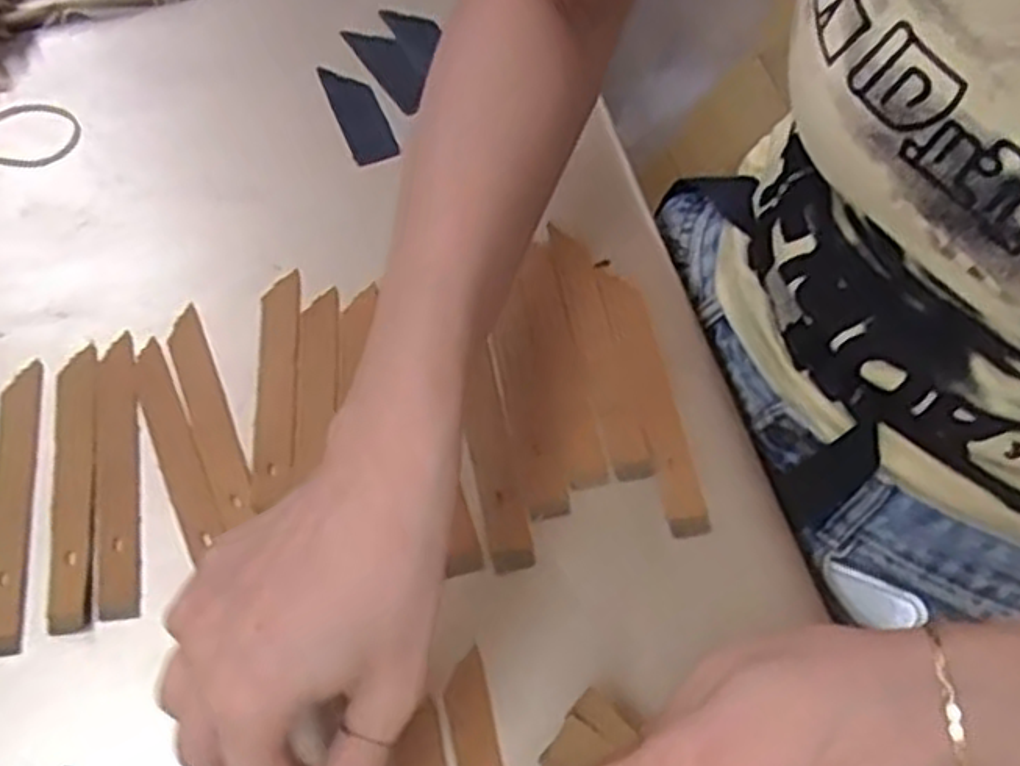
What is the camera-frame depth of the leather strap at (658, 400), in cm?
40.8
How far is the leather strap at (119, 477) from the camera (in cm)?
40.1
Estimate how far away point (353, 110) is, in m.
0.47
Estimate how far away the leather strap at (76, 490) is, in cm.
39.6
